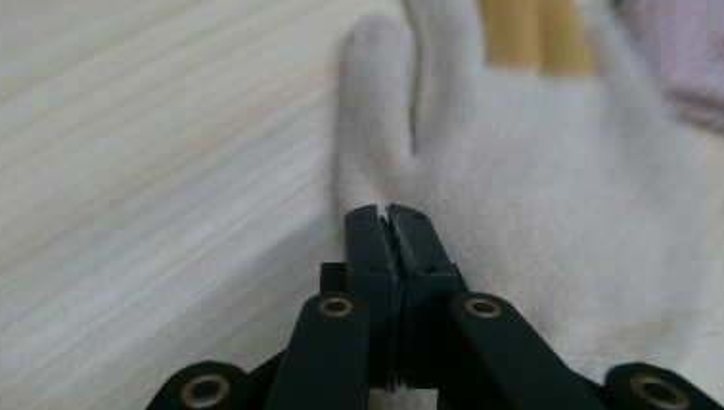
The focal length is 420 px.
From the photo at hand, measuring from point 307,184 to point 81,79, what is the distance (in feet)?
0.271

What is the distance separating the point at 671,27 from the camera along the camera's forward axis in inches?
6.13

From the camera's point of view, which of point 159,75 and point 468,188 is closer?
point 468,188

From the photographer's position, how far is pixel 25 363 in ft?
0.332

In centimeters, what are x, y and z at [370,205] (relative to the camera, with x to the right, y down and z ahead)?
(0.2, 0.0, 11.0)

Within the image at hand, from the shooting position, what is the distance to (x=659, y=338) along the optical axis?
0.418ft

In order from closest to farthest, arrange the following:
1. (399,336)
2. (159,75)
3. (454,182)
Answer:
1. (399,336)
2. (454,182)
3. (159,75)

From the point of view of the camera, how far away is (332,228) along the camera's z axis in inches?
4.93

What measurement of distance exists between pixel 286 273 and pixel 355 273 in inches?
1.75

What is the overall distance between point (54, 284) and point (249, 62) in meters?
0.091

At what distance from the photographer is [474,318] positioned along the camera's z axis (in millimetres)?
71

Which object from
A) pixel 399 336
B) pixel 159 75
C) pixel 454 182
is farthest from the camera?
pixel 159 75

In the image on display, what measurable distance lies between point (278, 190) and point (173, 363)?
5.6 centimetres

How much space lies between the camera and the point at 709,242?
14.3cm

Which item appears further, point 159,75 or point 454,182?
point 159,75

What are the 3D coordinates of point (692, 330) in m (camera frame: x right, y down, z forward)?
(0.102, 0.039, 0.130)

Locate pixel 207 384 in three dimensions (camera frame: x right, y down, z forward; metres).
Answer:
(-0.022, 0.026, 0.059)

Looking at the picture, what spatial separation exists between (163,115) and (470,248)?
0.103 meters

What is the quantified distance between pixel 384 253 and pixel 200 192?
0.220ft

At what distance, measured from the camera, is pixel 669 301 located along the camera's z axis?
0.434 feet

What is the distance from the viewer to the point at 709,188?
15.1 cm

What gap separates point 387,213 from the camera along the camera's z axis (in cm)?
10.9

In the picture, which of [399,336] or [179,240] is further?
[179,240]
